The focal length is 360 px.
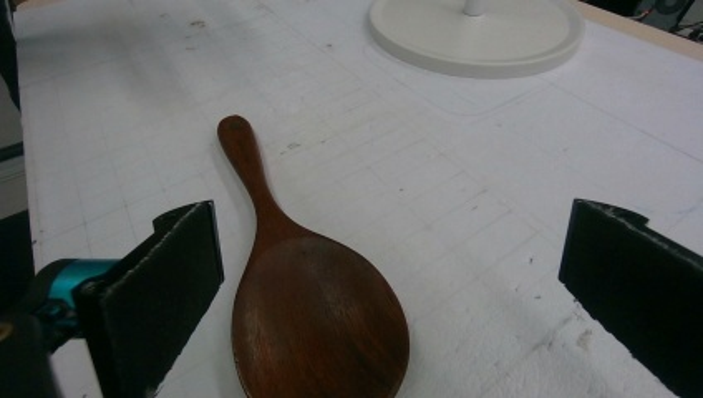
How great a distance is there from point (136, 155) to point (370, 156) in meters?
0.164

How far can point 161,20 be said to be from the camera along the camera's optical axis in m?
0.393

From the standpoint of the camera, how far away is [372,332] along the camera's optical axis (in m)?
0.153

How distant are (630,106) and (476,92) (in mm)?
113

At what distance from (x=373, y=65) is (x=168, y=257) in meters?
0.286

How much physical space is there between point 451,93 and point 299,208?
0.526 ft

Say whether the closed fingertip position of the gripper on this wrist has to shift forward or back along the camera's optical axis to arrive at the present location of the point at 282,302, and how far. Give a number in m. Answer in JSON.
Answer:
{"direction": "forward", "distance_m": 0.048}

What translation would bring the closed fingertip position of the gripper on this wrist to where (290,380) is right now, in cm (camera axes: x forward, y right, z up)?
(3.0, -3.3, -6.6)

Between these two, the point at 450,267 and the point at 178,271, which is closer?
the point at 178,271

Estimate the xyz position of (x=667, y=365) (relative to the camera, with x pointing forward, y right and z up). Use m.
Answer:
(0.067, 0.059, -0.031)

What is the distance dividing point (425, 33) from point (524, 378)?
292mm

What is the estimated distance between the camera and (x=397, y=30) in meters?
0.339

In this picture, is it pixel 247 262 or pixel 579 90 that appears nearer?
pixel 247 262

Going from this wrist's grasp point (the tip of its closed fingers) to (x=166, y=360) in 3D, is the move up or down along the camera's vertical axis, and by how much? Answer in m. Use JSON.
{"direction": "down", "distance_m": 0.025}

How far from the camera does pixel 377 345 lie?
0.491 ft

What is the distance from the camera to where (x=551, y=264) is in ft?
0.611

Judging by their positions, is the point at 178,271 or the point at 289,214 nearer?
the point at 178,271

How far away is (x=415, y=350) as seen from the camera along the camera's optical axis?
160 millimetres

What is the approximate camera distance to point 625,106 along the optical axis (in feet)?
0.887

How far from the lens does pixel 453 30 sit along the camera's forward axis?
0.335m

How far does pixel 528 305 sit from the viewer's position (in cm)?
17.2

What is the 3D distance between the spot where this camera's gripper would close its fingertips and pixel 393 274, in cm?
8.1

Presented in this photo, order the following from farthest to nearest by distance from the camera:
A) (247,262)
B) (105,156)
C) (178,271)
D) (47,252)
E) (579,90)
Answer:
(579,90) > (105,156) > (47,252) > (247,262) > (178,271)

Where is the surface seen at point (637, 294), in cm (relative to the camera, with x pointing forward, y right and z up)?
(7.2, 5.8, -1.9)

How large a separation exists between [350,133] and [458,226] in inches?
4.07

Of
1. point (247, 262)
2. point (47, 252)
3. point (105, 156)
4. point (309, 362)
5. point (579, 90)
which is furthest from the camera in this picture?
point (579, 90)

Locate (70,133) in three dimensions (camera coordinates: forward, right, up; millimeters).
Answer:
(270, -212, 49)
